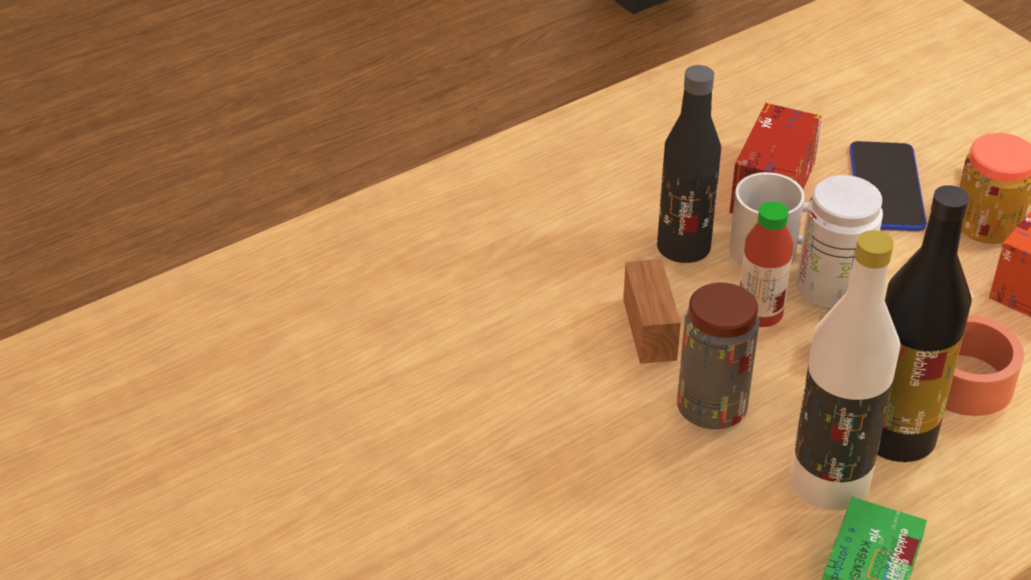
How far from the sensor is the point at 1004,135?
72.90 inches

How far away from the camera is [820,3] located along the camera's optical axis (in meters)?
2.236

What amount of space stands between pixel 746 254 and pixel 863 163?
31.2cm

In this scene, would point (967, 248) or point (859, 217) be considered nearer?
point (859, 217)

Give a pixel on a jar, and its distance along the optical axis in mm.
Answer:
[996, 186], 1817 mm

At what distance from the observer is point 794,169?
1858 mm

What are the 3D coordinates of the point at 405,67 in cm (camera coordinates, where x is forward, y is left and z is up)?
(332.7, 21.7, 43.9)

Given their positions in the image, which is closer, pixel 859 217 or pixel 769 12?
pixel 859 217

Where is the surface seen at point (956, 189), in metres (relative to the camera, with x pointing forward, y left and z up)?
(1.467, -0.383, 0.087)

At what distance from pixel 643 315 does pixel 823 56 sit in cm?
60.1

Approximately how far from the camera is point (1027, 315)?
1.788 meters

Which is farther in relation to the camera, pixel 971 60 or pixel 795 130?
pixel 971 60

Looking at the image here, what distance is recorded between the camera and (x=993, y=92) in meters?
2.089

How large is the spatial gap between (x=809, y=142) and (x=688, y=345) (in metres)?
0.397

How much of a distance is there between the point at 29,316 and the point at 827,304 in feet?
4.980

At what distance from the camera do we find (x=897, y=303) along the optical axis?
1523 mm

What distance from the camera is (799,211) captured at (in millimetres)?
1800

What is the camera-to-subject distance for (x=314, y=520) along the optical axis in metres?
1.580
